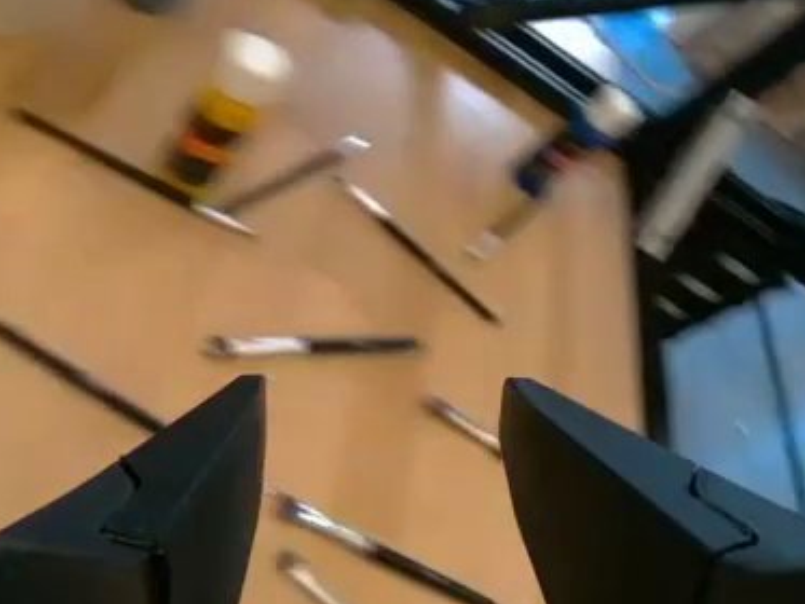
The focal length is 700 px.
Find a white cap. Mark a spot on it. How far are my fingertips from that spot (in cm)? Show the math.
Where the fingertips would meet: pixel (382, 407), depth: about 11.0 cm
White cap: pixel (255, 65), depth: about 32.1 cm
Forward = object depth - fingertip depth = 32.1 - 11.0 = 21.1 cm
Right of the fingertips: about -3.8 cm
Down from the fingertips: about -12.0 cm
Total distance = sqrt(forward^2 + right^2 + down^2) = sqrt(21.1^2 + (-3.8)^2 + (-12.0)^2) = 24.6 cm
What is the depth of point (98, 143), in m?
0.378
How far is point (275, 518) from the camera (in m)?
0.331
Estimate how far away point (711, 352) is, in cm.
219.2
